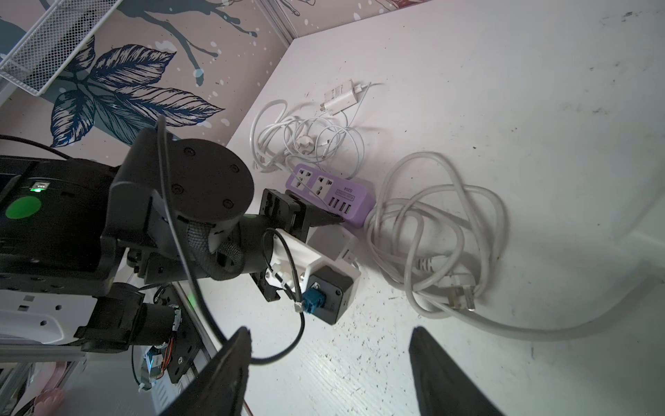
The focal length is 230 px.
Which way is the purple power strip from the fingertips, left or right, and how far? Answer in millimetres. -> Right: 3 mm.
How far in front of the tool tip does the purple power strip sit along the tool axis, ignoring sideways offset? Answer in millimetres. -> 247 mm.
